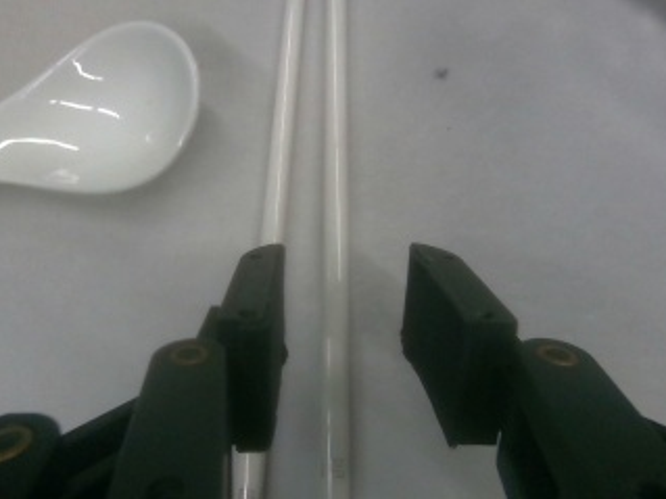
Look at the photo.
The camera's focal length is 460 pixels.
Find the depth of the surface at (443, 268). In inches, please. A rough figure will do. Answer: 3 inches from the camera.
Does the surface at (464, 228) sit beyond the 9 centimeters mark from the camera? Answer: yes
